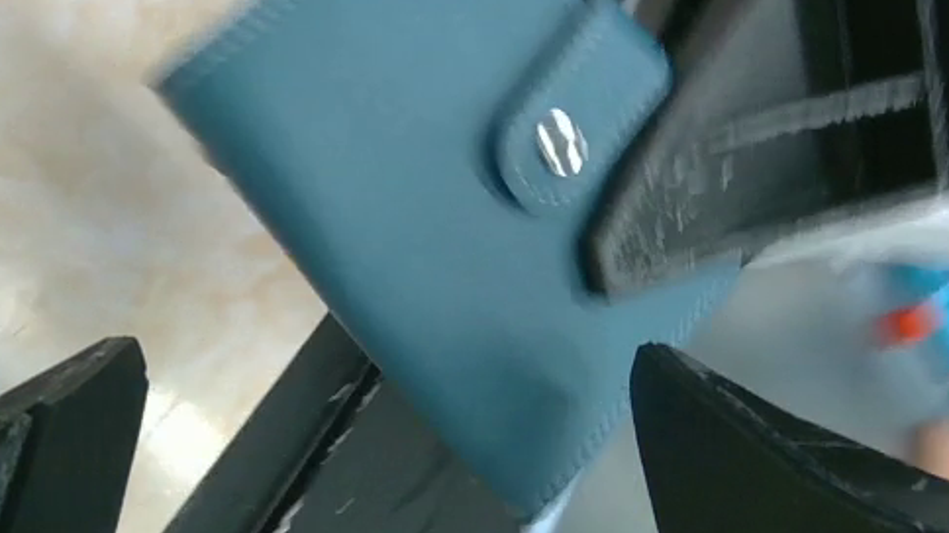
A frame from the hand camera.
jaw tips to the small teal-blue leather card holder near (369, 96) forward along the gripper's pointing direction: 3.2 centimeters
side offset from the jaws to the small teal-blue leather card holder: left 0.2 centimeters
